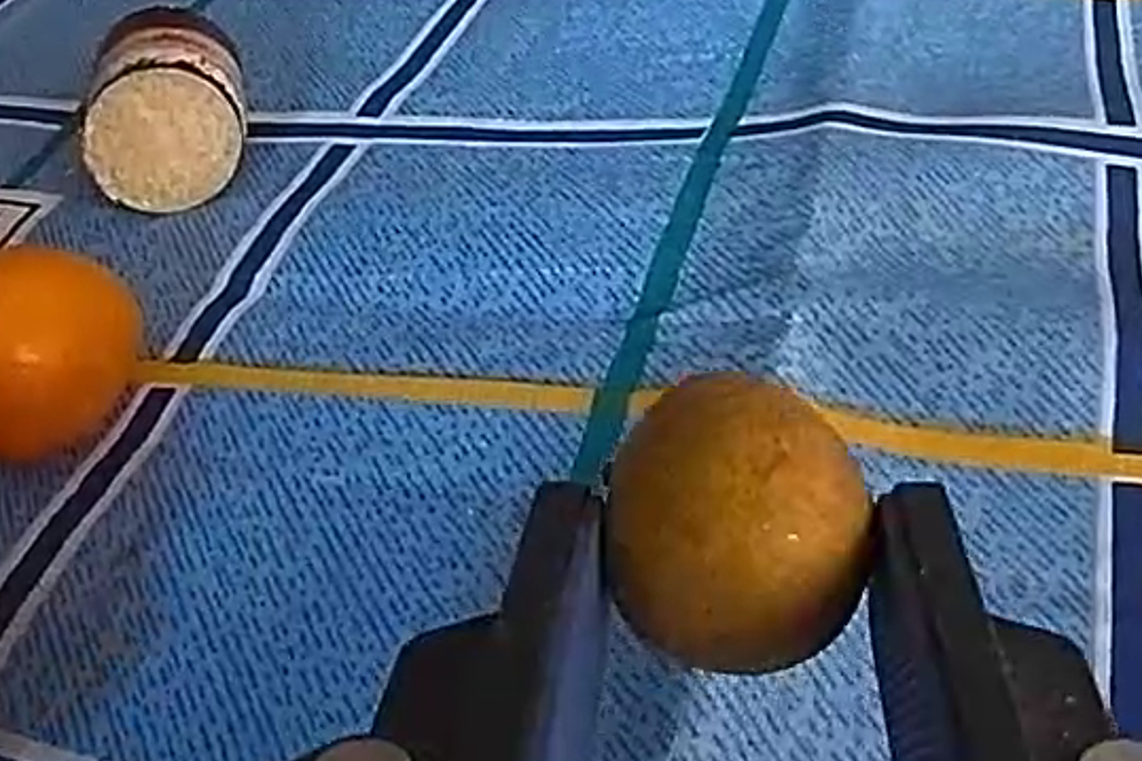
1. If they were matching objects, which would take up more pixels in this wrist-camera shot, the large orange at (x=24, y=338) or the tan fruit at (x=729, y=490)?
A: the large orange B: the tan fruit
B
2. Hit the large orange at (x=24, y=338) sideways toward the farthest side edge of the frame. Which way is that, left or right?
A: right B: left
A
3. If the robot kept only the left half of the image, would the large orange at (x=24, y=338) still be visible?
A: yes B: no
A
